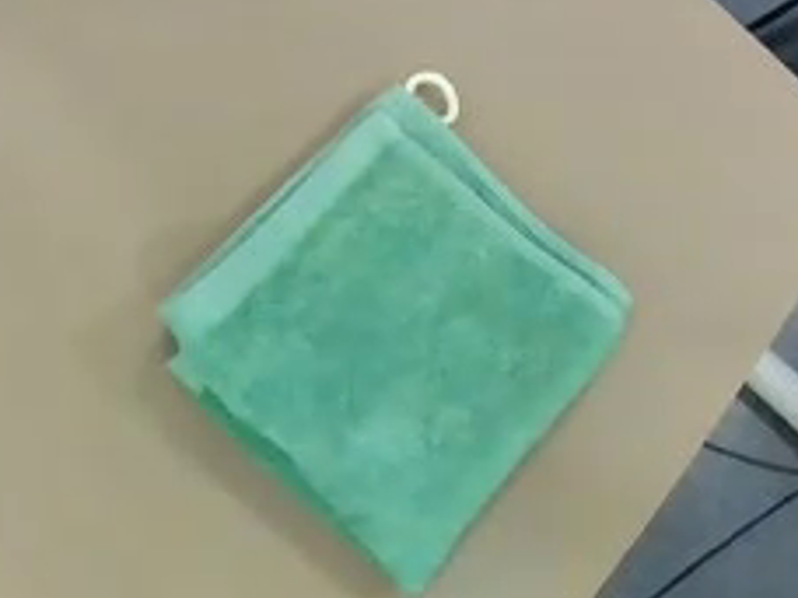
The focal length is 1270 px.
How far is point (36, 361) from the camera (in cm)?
58.4
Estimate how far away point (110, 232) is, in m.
0.595
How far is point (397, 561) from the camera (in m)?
0.576
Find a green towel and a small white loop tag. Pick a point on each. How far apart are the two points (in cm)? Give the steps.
Green towel: at (397, 326), depth ≈ 58.8 cm
Small white loop tag: at (428, 85), depth ≈ 62.7 cm
Gap across the image ≈ 12.7 cm
Depth gap = 62.7 - 58.8 = 3.9 cm
Straight-line distance = √(gap across the image² + depth gap²) = √(12.7² + 3.9²) = 13.3 cm
